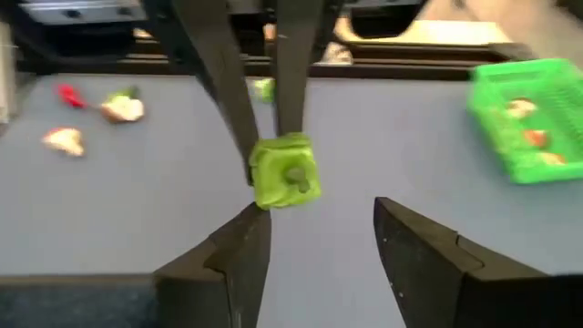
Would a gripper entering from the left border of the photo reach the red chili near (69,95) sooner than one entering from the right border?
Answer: yes
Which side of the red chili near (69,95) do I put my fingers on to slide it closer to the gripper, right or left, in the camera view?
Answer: left
